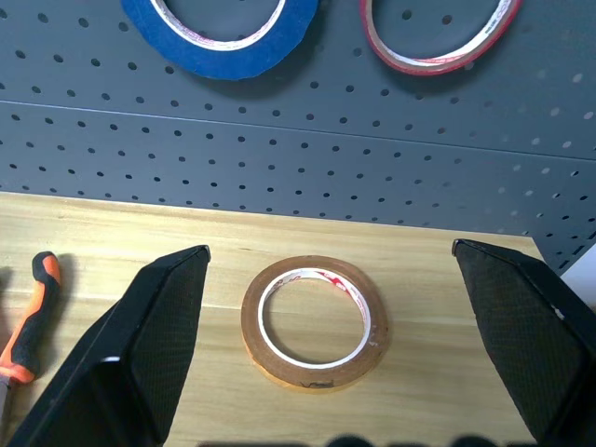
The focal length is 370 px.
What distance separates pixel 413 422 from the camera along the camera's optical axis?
0.731 feet

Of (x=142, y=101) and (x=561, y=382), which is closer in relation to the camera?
(x=561, y=382)

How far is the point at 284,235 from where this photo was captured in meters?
0.32

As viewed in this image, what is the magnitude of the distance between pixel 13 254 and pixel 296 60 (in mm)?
258

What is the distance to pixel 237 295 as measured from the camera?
0.27 metres

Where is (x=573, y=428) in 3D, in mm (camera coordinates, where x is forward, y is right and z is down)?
(64, 49, 36)

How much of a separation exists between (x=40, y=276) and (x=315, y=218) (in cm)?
21.6

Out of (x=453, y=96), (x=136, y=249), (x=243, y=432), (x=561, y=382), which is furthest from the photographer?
(x=136, y=249)

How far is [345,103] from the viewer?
253 mm

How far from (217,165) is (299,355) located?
158mm

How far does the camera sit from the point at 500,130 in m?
0.27

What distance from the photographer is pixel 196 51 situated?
0.22 meters

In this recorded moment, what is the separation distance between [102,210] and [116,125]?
0.09 meters

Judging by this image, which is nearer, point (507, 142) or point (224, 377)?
point (224, 377)

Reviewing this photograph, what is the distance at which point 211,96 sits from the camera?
253 millimetres

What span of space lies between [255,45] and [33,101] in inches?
6.90

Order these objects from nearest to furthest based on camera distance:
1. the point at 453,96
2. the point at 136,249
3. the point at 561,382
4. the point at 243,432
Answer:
1. the point at 561,382
2. the point at 243,432
3. the point at 453,96
4. the point at 136,249

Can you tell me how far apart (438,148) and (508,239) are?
0.435 feet

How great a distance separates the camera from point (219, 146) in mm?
282

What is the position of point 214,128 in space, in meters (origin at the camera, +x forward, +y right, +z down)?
(0.271, -0.058, -0.070)

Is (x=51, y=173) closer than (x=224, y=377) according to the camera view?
No

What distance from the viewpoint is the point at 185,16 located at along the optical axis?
8.48 inches

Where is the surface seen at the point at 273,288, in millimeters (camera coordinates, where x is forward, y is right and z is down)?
(275, -15, 49)
